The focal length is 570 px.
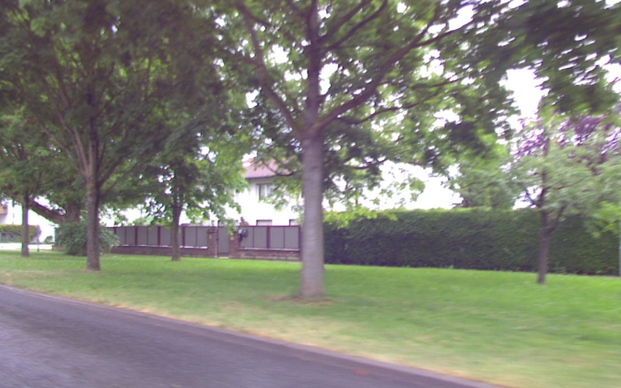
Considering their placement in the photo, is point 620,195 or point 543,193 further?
point 543,193

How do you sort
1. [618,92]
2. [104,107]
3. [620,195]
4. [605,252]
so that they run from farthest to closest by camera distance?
[605,252], [104,107], [620,195], [618,92]

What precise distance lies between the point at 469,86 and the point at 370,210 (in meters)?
10.6

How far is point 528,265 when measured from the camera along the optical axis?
21.9m

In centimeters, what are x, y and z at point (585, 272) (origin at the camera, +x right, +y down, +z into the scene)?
(1032, 287, 2060)

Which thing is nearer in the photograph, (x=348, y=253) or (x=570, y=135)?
(x=570, y=135)

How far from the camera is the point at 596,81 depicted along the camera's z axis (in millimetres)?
9351

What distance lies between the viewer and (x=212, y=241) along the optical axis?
3432cm

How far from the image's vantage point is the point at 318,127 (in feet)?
33.6

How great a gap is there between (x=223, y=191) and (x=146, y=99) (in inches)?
324

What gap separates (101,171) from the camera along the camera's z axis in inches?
687

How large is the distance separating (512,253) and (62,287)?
16.6 m

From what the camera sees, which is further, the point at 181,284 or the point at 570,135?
the point at 570,135

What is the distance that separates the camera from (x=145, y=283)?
13.5 meters

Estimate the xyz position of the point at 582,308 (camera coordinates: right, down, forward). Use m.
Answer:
(4.74, 1.94, 9.54)

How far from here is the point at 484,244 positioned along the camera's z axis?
906 inches

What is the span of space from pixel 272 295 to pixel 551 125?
9523 mm

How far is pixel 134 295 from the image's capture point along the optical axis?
437 inches

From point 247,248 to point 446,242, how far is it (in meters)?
12.8

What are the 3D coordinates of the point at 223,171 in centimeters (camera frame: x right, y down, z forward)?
(-382, -95, 2595)

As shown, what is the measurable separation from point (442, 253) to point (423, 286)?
36.4ft

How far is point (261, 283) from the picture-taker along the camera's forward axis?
14.4 metres

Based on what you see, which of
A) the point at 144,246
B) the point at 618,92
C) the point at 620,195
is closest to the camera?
the point at 618,92
